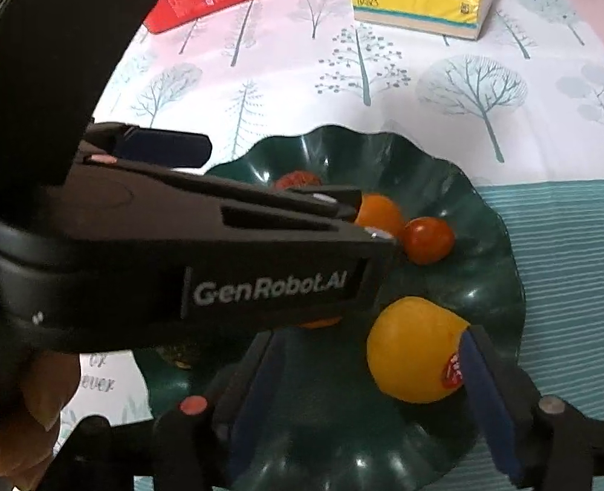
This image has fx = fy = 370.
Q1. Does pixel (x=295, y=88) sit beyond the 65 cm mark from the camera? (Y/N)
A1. N

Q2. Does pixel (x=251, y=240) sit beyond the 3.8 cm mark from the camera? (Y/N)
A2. Y

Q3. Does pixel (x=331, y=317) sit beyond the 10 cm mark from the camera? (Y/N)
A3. N

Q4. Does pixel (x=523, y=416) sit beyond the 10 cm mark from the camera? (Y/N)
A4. N

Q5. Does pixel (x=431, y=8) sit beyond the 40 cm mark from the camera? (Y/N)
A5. N

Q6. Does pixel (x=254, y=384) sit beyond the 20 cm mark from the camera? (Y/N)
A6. N

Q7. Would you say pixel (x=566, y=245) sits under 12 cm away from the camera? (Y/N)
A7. N

